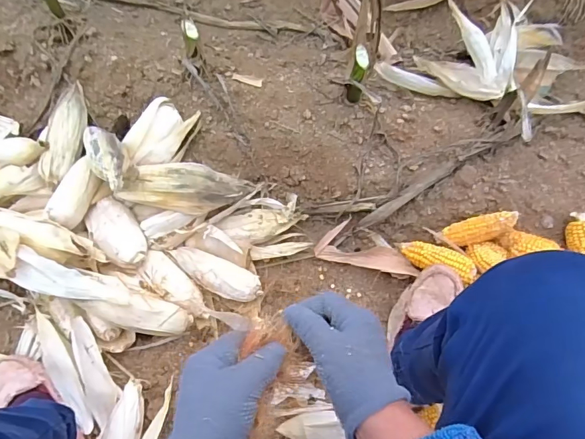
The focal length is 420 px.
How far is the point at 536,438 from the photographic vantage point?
0.896ft

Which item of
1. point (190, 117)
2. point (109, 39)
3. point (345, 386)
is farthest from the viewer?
point (109, 39)

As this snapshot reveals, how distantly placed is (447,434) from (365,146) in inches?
23.34

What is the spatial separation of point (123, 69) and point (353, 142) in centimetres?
50.3

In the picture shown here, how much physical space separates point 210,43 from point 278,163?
417 mm

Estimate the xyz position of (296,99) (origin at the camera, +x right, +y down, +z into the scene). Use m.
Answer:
(0.007, -0.240, 0.842)

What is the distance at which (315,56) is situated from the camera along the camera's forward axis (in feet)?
3.33

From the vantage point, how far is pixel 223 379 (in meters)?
0.30

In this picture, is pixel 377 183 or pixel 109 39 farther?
pixel 109 39

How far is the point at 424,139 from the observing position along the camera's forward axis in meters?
0.81

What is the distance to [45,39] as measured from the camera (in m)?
0.89

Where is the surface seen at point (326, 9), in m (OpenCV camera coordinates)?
(0.086, -0.531, 1.063)

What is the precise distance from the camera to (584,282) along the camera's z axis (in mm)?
288

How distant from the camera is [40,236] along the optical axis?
0.64 metres

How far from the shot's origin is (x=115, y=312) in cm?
63.9

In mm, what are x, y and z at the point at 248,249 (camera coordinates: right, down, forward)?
(-80, 54, 766)

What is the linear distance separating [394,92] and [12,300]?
84.7cm

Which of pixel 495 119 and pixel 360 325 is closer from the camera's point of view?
pixel 360 325

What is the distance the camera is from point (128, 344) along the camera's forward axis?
0.68 m

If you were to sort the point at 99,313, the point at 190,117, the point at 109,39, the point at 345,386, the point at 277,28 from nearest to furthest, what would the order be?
the point at 345,386
the point at 99,313
the point at 190,117
the point at 109,39
the point at 277,28

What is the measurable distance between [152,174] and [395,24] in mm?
740

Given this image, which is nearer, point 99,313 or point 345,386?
point 345,386

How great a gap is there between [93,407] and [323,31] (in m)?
0.94
